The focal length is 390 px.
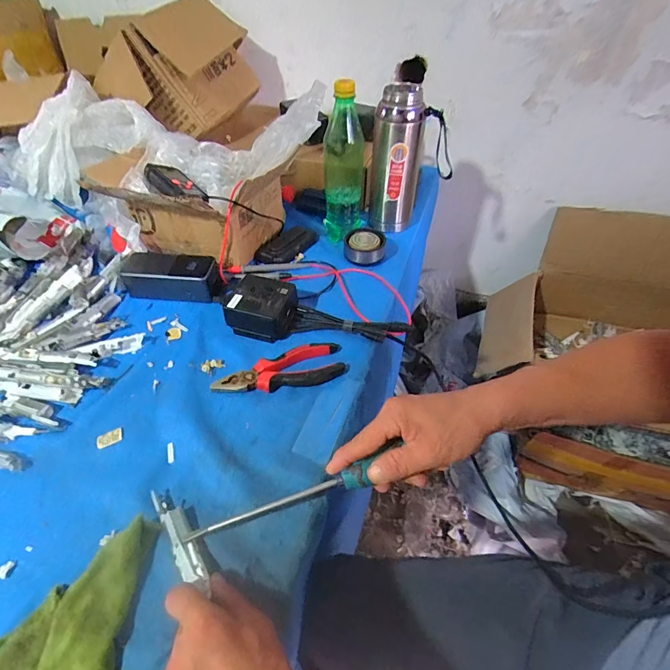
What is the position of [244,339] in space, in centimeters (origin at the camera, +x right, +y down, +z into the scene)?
(-12.0, 0.6, 52.3)

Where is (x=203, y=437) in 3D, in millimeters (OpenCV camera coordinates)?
(-140, 110, 420)

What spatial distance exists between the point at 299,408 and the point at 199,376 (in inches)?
5.28

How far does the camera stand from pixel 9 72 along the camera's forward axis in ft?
2.602

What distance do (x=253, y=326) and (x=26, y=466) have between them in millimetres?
277

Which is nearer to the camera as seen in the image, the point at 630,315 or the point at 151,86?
the point at 151,86

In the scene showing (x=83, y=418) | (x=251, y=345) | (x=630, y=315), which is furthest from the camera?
(x=630, y=315)

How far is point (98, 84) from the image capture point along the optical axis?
0.727m

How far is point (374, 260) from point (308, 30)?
770mm

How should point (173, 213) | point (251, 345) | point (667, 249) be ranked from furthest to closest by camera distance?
point (667, 249)
point (173, 213)
point (251, 345)

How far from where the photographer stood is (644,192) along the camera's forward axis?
813mm

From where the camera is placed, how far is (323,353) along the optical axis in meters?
0.503

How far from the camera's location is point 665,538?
0.899m

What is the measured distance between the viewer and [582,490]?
96.6 cm

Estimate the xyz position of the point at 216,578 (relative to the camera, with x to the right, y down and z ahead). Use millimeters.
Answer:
(-98, 202, 325)

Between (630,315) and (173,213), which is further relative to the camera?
(630,315)

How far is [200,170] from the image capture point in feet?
2.189

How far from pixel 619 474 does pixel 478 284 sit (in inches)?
21.79

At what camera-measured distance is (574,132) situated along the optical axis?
0.790m

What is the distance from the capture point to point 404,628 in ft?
1.323

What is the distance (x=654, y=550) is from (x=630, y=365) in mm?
851

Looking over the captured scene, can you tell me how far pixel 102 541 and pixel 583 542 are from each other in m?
1.034
